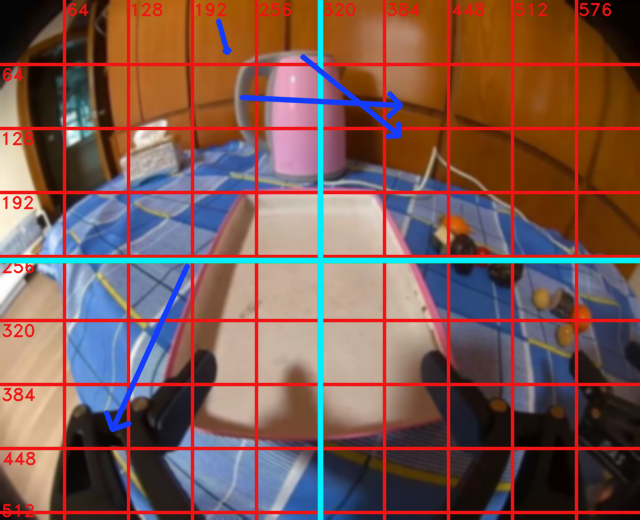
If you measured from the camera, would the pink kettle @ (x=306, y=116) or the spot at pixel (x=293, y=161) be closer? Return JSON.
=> {"value": "pink kettle @ (x=306, y=116)"}
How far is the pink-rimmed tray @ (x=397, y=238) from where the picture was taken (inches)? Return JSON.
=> {"value_in": 9.5}
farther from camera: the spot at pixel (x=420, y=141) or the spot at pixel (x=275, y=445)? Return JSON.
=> {"value": "spot at pixel (x=420, y=141)"}
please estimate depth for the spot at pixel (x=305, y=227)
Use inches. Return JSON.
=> {"value_in": 11.8}
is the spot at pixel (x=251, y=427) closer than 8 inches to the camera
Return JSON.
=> {"value": true}
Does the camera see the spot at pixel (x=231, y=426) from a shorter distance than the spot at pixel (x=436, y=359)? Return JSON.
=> {"value": false}
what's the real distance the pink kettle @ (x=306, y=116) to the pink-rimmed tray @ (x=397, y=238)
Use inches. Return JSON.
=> {"value_in": 10.1}
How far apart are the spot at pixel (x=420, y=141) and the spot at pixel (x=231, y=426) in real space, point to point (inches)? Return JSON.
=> {"value_in": 22.5}
